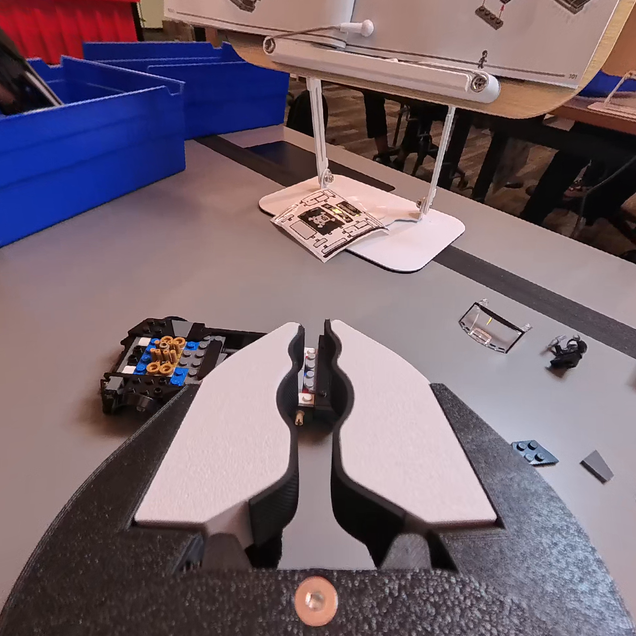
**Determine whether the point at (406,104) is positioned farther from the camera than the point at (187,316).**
yes

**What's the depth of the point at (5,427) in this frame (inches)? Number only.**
8.2

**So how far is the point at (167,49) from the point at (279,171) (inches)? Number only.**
15.7

